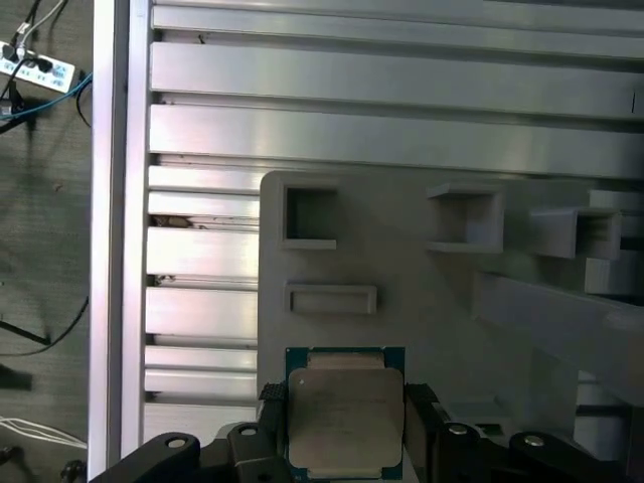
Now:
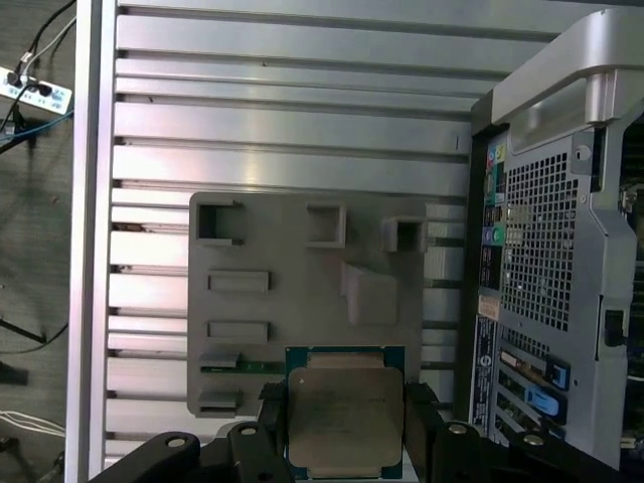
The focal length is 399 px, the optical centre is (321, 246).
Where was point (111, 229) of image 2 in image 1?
[147, 224]
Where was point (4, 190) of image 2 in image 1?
[1, 177]
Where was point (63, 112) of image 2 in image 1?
[66, 90]
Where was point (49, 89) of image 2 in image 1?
[50, 64]
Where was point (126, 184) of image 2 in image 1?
[167, 161]
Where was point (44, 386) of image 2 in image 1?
[50, 392]
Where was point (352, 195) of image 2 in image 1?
[485, 177]
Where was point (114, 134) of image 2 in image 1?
[150, 88]
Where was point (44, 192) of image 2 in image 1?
[46, 179]
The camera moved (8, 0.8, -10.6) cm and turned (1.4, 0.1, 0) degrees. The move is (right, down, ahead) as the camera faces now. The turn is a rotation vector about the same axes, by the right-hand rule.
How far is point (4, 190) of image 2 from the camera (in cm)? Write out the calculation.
In image 1: (1, 177)
Lens distortion: small
Corrected for the turn = (1, 177) rotated by (-1.4, -0.1, 0) degrees = (1, 187)
Parallax in x = 1 - 4 = -3 px, too small to triangulate
Depth ≈ 115.9 cm
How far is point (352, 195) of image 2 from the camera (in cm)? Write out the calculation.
In image 1: (485, 177)
Lens distortion: small
Corrected for the turn = (485, 177) rotated by (-1.4, -0.1, 0) degrees = (484, 187)
Parallax in x = 484 - 352 = 132 px
Pixels from centre = 484 - 321 = 163 px
Depth = (focal length · move right - pixels from centre · move ahead) / parallax = (399 · 8 - 163 · (-10.6)) / 132 = (3192 - (-1727.8)) / 132 = 4919.8 / 132 = 37.3 cm
